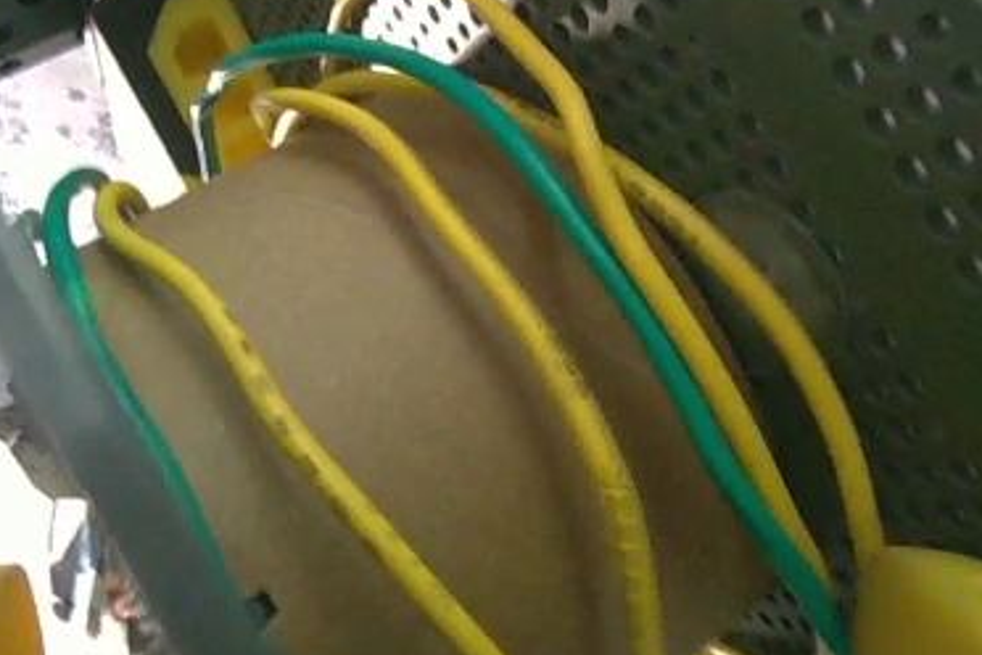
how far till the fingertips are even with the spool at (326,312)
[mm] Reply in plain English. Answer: Depth-wise, along the approach, the spool at (326,312) lies in front of the fingers by 29 mm.
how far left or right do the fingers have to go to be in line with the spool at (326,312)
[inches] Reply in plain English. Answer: The horizontal offset in the image from the tool tip to the spool at (326,312) is 0.5 in left.
